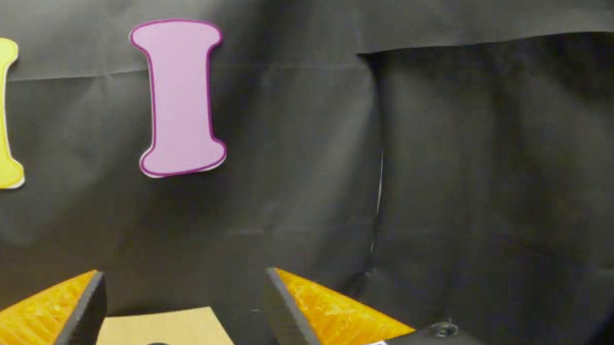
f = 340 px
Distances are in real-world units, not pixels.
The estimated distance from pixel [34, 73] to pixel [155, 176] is 308 mm.
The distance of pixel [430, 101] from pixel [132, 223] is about 676 mm.
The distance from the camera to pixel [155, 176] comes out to 526 mm.
